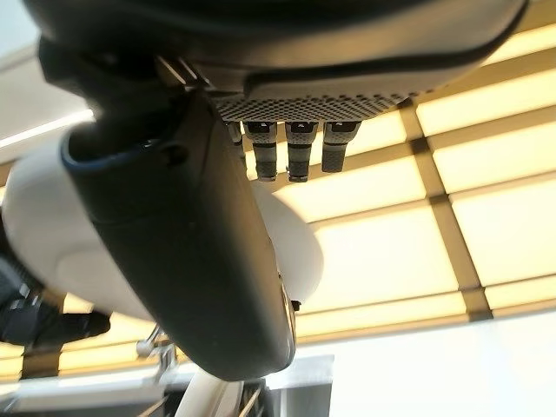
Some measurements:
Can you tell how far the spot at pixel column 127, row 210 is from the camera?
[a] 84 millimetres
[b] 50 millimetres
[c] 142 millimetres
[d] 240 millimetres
b
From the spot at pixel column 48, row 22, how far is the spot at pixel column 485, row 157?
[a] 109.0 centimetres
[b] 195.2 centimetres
a
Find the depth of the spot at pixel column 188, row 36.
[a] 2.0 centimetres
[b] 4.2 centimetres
b
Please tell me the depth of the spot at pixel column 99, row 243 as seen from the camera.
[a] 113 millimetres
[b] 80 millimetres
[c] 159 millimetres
c
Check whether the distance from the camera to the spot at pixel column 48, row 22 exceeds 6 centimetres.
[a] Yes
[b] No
b
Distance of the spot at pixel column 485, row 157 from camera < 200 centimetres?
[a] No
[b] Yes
b
